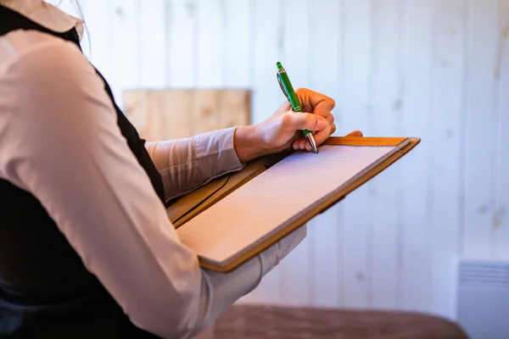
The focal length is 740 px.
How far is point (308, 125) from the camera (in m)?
1.099
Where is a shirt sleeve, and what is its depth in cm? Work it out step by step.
Position in the image: (193, 160)
Opposite edges: (158, 169), (234, 148)
Size in the image = √((234 - 158)² + (169 - 148)²) = 79 px
Actual size ≈ 12.5 cm
Distance from the camera = focal length · actual size / size in the image = 740 · 12.5 / 79 = 117.1 cm
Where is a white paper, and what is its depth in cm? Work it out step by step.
Position in the image: (275, 199)
Opposite edges: (187, 245), (392, 147)
Size in the image = √((392 - 187)² + (245 - 147)²) = 227 px
Actual size ≈ 29.5 cm
Distance from the camera = focal length · actual size / size in the image = 740 · 29.5 / 227 = 96.2 cm
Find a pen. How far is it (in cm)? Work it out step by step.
Position in the image: (293, 100)
Opposite edges: (276, 63), (316, 152)
Size in the image = √((316 - 276)² + (152 - 63)²) = 98 px
Actual size ≈ 15.2 cm
Distance from the camera = focal length · actual size / size in the image = 740 · 15.2 / 98 = 114.8 cm
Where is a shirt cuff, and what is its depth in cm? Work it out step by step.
Position in the image: (219, 149)
Opposite edges: (198, 134), (241, 169)
Size in the image = √((241 - 198)² + (169 - 134)²) = 55 px
Actual size ≈ 8.6 cm
Distance from the camera = focal length · actual size / size in the image = 740 · 8.6 / 55 = 115.7 cm
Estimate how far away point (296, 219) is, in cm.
89.0
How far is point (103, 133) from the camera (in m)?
0.787
